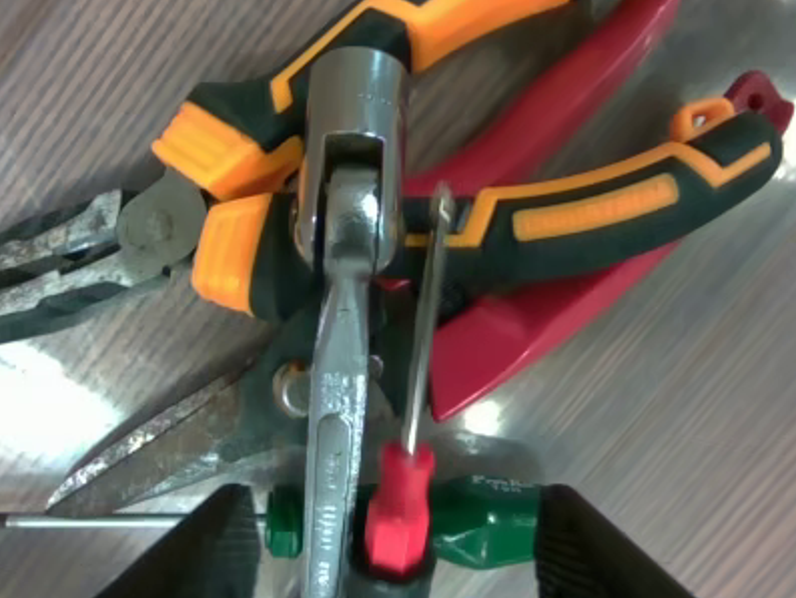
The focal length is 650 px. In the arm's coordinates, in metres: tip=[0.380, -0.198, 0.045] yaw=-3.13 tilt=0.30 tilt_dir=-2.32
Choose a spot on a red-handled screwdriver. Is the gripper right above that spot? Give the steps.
Red-handled screwdriver: pixel (398, 516)
Spot straight below the gripper: (373, 448)
Gap right in the picture ≈ 0.005 m
Gap up in the picture ≈ -0.015 m
Picture right, in the arm's axes = (cos(yaw), sin(yaw)) = (cos(-3.13), sin(-3.13)) = (-1.000, -0.012)
Picture up, in the arm's axes = (-sin(yaw), cos(yaw)) = (0.012, -1.000)
Move = gap right × picture right + gap up × picture up = 0.005 × (-1.000, -0.012) + (-0.015) × (0.012, -1.000) = (-0.005, 0.015) m
New position = tip + move = (0.380, -0.198) + (-0.005, 0.015) = (0.375, -0.183) m
Length of the move = √((-0.005)² + 0.015²) = 0.016 m
Lined up (within 0.02 m)? 0.016 < 0.02, so yes
